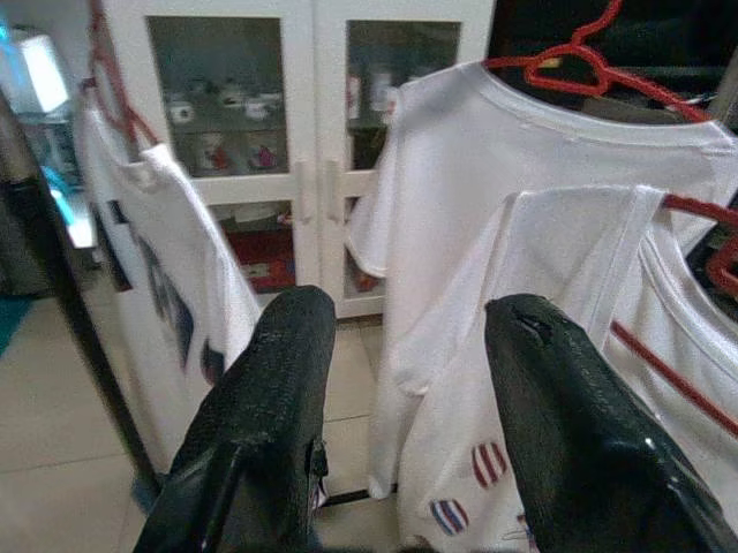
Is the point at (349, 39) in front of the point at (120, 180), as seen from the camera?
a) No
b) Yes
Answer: a) No
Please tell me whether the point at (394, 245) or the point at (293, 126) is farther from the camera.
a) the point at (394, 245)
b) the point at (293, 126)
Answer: b) the point at (293, 126)
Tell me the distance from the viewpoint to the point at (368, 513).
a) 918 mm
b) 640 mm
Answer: a) 918 mm
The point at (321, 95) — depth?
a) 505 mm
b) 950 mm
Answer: b) 950 mm
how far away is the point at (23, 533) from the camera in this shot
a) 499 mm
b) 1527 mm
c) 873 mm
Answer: c) 873 mm
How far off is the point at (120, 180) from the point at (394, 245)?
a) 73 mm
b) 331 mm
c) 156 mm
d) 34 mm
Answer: b) 331 mm
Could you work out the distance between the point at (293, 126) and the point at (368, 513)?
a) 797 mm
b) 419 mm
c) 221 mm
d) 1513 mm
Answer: a) 797 mm
